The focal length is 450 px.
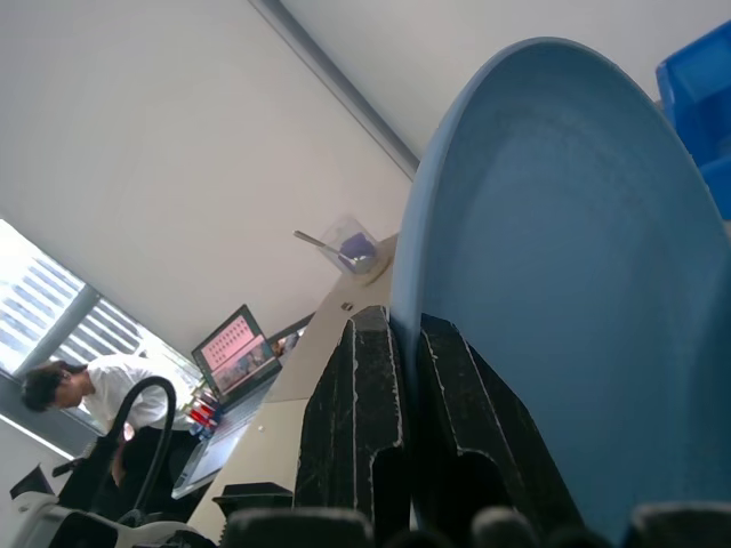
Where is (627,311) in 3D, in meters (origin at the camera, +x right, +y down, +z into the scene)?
(0.097, 0.013, 0.165)

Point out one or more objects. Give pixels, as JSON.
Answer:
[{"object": "person", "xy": [69, 388]}]

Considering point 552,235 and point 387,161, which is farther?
point 387,161

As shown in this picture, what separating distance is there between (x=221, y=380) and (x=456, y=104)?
1.394m

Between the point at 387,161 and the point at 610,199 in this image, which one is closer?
the point at 610,199

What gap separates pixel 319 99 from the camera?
0.958 meters

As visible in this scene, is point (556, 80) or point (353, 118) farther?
point (353, 118)

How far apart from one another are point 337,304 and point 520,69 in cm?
75.8

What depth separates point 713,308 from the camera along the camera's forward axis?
0.595 feet

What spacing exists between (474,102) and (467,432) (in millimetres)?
88

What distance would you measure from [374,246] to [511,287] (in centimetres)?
69.1

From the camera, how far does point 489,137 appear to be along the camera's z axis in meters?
0.130

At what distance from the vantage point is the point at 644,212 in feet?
0.579

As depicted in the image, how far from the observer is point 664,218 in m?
0.181

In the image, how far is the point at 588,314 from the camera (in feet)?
0.503

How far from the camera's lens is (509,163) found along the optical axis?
0.455ft

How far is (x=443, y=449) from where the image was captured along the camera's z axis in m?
0.062

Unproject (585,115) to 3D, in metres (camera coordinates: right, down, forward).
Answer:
(0.076, -0.055, 0.154)
